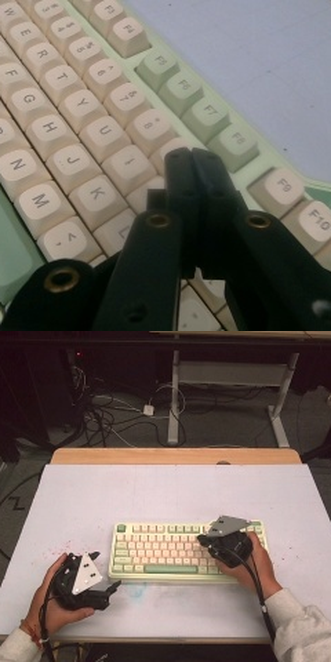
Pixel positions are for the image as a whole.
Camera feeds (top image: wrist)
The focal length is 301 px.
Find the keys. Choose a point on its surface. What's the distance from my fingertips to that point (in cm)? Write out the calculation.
Where the fingertips would meet: pixel (188, 183), depth ≈ 11.2 cm
Keys: pixel (101, 145), depth ≈ 12.9 cm
Ahead = object depth − fingertip depth = 12.9 − 11.2 = 1.7 cm
Right of the fingertips ≈ -3.6 cm
Down from the fingertips ≈ -1.5 cm
Total distance = √(ahead² + right² + down²) = √(1.7² + (-3.6)² + (-1.5)²) = 4.3 cm
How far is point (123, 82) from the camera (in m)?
0.148
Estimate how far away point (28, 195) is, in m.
0.113
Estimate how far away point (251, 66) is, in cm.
22.7
